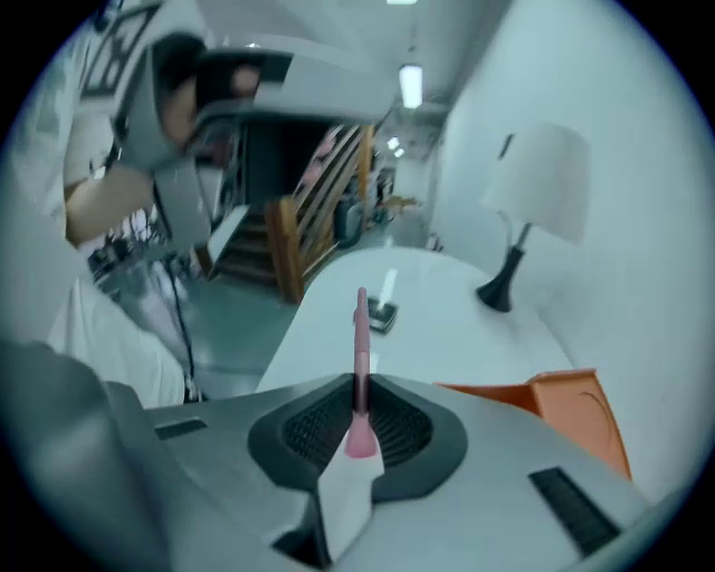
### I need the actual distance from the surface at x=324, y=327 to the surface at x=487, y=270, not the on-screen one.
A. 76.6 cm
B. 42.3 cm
A. 76.6 cm

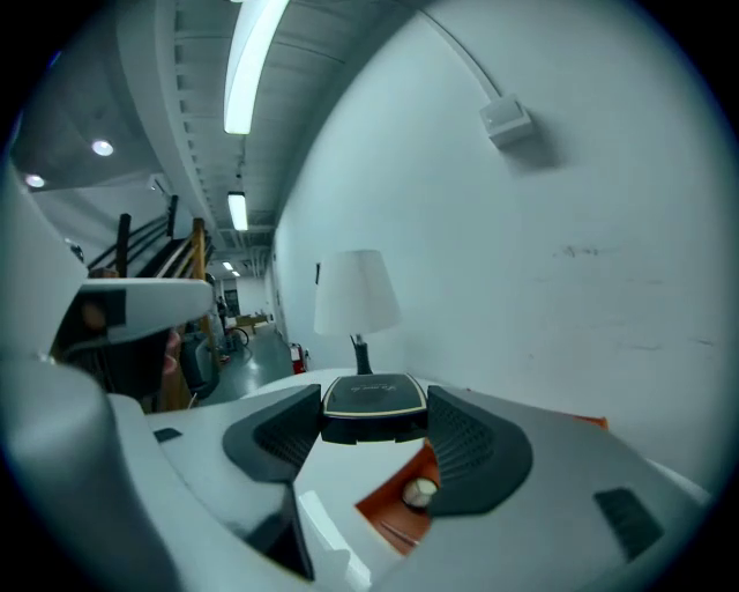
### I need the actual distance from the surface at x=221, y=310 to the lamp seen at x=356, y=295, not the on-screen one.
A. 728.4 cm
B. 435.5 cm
B. 435.5 cm

